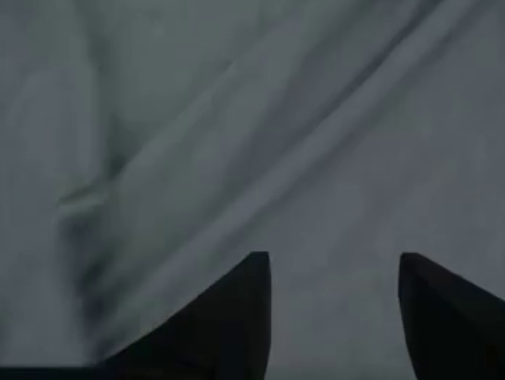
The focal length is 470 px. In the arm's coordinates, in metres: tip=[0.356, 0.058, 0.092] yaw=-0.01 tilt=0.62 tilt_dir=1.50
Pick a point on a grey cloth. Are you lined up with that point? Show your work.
Grey cloth: at (329, 96)
Spot straight below the gripper: (306, 290)
Error right in the picture ≈ 0.011 m
Error up in the picture ≈ 0.090 m
Picture right, in the arm's axes = (cos(yaw), sin(yaw)) = (cos(-0.01), sin(-0.01)) = (1.000, -0.010)
Picture up, in the arm's axes = (-sin(yaw), cos(yaw)) = (0.010, 1.000)
Move = error right * picture right + error up * picture up = 0.011 * (1.000, -0.010) + 0.090 * (0.010, 1.000) = (0.012, 0.090) m
Goal = tip + move = (0.356, 0.058) + (0.012, 0.090) = (0.368, 0.148) m
Length of the move = sqrt(0.012^2 + 0.090^2) = 0.091 m
Lined up (within 0.02 m)? 0.091 >= 0.02, so no
